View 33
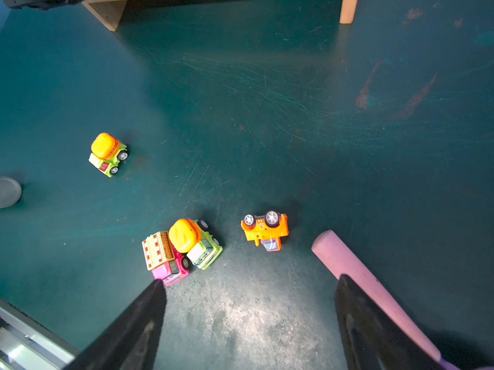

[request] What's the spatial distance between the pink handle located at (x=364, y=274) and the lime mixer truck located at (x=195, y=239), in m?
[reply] 0.151 meters.
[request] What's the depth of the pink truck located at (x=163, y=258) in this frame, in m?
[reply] 0.214 meters.
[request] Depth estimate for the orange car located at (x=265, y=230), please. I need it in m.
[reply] 0.197 meters.
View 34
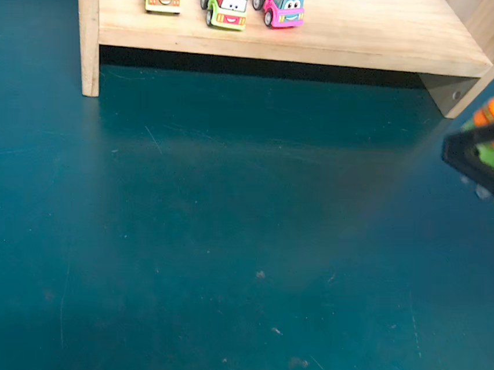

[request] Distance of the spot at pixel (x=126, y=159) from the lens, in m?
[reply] 0.301 meters.
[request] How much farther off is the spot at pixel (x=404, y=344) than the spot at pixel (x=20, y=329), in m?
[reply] 0.083 meters.
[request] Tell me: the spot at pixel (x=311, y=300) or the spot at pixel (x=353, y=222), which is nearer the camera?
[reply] The spot at pixel (x=311, y=300).
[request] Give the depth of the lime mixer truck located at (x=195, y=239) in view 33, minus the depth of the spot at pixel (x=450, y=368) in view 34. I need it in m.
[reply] -0.083 meters.
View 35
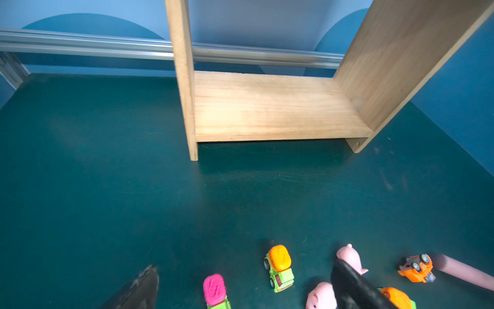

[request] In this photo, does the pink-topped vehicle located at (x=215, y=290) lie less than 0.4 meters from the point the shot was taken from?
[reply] Yes.
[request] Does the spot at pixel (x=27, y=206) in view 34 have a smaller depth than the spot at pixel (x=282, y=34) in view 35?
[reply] Yes.
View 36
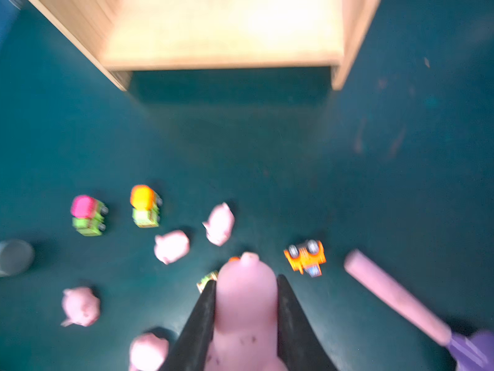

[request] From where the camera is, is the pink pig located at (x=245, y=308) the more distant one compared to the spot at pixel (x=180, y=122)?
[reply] No.
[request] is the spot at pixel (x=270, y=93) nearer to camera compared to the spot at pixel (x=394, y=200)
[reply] No.
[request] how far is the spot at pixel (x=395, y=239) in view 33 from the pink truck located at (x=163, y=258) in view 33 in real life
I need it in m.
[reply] 0.220 meters.
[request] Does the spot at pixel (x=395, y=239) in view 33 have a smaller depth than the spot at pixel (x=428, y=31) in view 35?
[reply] Yes.
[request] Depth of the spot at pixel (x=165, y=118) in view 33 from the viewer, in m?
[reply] 0.288 meters.
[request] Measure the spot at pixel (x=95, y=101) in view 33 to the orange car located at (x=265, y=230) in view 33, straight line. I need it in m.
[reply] 0.347 meters.
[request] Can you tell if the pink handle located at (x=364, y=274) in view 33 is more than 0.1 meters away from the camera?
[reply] Yes.
